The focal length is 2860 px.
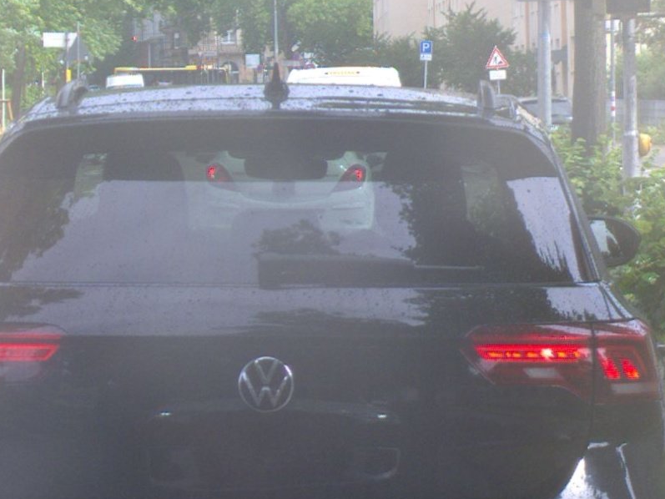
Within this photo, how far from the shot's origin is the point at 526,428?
18.4 ft

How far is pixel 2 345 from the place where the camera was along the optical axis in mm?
5453

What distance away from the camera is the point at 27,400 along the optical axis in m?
5.50

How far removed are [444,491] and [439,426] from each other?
0.14 m

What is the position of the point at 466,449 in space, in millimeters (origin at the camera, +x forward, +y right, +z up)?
(5461, 255, -378)

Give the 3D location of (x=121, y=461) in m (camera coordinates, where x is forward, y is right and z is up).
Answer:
(5.47, -0.40, -0.40)

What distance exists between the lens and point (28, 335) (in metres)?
5.47

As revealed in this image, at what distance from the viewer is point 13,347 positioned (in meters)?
5.57

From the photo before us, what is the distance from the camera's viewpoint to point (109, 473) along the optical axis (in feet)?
18.0

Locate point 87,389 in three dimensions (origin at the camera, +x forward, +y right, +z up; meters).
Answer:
(5.46, -0.47, -0.26)

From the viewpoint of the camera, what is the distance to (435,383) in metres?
5.48

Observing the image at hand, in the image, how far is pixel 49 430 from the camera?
219 inches

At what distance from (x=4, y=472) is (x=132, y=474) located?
0.25 metres

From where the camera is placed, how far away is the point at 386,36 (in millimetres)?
34895
